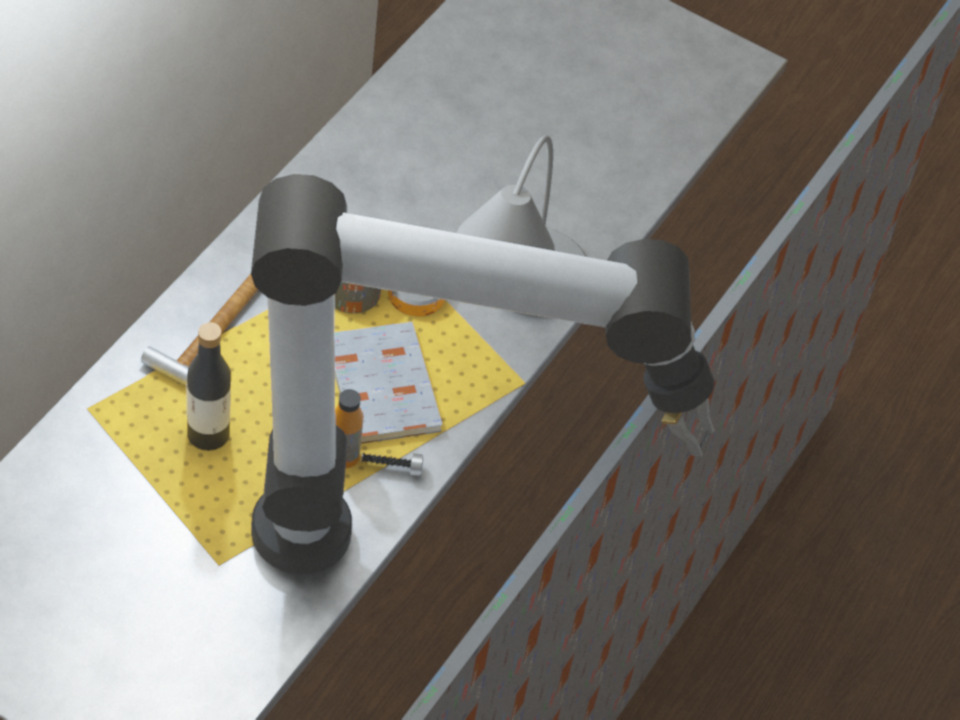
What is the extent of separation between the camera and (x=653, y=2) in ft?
13.151

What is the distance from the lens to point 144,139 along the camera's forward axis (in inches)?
152.27

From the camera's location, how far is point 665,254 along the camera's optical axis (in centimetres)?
295.0

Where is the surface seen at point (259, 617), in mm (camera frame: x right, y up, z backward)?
(-292, -341, -3222)

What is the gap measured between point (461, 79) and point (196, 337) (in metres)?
0.683

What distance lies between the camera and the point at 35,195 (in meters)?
3.635

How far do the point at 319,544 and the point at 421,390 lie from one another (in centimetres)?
31.1

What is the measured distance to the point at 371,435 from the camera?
11.155ft

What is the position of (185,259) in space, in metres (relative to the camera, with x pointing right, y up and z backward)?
(-0.515, 0.176, -4.247)

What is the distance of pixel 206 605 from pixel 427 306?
0.584 m

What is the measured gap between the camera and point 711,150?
12.524 ft

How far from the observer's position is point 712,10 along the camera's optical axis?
5.122 m

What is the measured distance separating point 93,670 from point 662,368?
84.0cm

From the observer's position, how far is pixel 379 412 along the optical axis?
3.421 meters

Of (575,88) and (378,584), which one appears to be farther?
(378,584)

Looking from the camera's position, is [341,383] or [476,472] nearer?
[341,383]

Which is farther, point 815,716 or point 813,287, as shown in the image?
point 815,716
